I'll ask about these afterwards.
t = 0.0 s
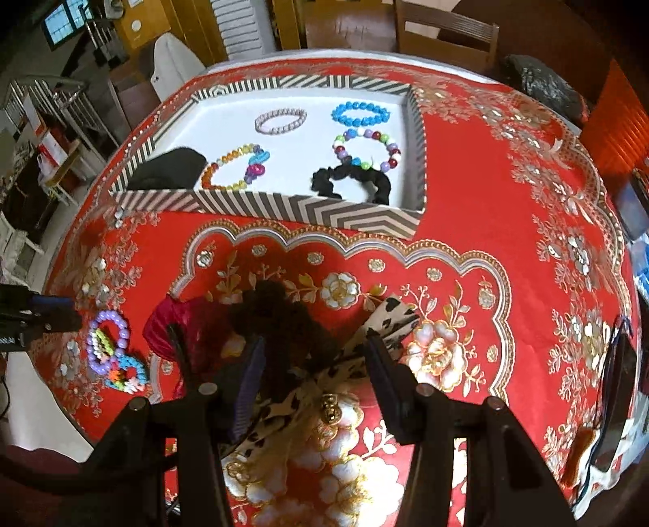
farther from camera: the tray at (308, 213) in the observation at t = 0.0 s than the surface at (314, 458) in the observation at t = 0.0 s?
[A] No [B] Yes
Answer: B
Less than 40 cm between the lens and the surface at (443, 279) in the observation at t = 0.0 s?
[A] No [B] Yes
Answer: B
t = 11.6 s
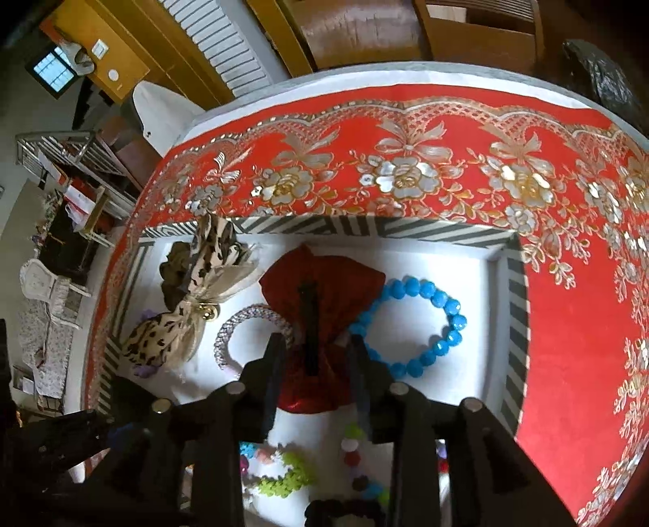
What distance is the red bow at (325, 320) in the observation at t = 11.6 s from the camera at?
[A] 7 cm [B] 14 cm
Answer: B
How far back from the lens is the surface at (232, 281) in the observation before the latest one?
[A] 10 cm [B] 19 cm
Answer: B
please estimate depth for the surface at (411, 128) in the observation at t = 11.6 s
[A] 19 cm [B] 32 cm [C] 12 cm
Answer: A
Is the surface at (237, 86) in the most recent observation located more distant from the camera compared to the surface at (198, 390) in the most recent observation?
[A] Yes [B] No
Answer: A
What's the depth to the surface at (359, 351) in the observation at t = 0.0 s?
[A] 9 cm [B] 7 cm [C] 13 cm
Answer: C
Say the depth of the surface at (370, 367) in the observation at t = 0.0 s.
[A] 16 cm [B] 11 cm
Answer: B
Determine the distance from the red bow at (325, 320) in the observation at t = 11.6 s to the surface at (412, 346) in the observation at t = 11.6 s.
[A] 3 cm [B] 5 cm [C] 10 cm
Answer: B
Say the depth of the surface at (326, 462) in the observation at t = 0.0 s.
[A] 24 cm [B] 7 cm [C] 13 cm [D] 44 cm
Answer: C
